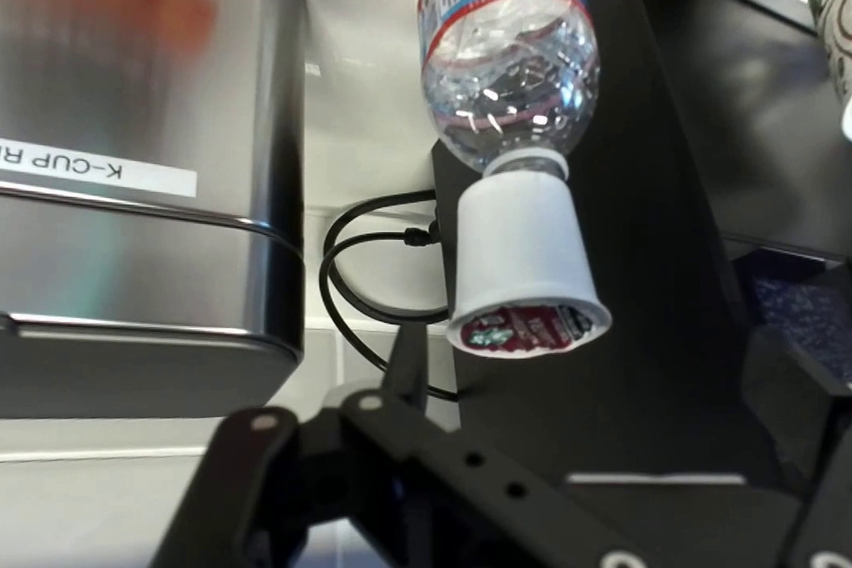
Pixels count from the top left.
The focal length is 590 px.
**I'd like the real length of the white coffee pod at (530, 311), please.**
About 6.0 cm, I think.

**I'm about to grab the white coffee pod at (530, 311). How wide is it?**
Close to 4.0 cm.

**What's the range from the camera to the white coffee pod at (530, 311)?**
I'd say 16.8 cm.

